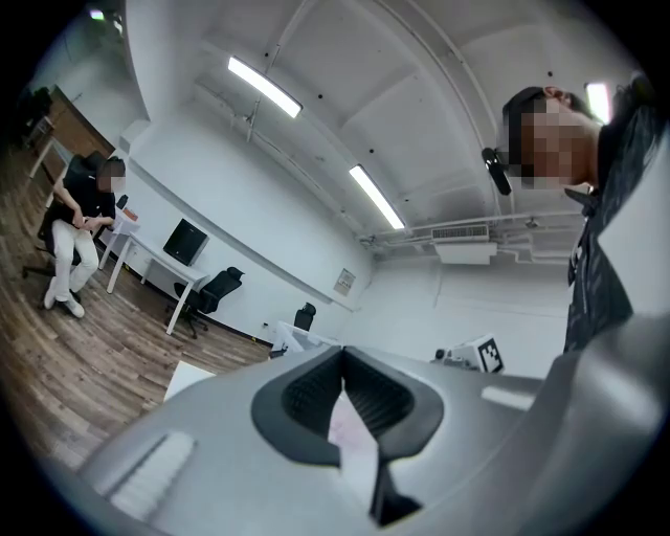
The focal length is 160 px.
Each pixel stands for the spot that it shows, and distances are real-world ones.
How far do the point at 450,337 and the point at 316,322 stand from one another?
2.63m

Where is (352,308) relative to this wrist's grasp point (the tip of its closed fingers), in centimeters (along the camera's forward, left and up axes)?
(375.7, -29.6, -97.0)

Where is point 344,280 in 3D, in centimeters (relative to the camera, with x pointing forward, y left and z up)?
(369.6, -11.4, -29.6)

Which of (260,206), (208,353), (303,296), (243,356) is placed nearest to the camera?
(208,353)

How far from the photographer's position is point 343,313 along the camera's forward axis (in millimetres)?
3770

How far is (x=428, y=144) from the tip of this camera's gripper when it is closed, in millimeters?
2554

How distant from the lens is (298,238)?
9.854 feet

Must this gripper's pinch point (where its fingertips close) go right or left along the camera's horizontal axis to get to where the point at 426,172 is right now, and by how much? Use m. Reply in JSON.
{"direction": "right", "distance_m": 1.291}

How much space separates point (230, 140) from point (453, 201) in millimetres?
4051

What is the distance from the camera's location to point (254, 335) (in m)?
2.65

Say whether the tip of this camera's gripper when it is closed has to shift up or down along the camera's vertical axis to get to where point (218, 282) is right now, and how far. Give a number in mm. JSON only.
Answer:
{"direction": "down", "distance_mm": 176}

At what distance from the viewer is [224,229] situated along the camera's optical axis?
7.389ft

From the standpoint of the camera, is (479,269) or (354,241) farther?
(354,241)

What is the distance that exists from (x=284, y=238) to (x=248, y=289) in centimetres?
114.6

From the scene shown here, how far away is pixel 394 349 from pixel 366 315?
1031 mm

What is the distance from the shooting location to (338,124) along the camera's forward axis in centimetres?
178.8

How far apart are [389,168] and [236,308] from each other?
138.59 inches

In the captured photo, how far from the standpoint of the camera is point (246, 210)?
2426 mm

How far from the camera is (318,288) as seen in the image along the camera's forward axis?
3.31m

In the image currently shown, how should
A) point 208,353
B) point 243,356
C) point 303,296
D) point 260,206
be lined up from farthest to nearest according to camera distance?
point 303,296 → point 260,206 → point 243,356 → point 208,353

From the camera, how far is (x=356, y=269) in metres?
3.88

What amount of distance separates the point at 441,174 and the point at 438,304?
2172 mm

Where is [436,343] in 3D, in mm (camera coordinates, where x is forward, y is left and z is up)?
(2221, -1580, -1263)

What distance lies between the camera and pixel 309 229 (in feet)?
10.25

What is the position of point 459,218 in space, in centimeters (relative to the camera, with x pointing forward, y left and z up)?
(233.5, -209.7, 87.2)
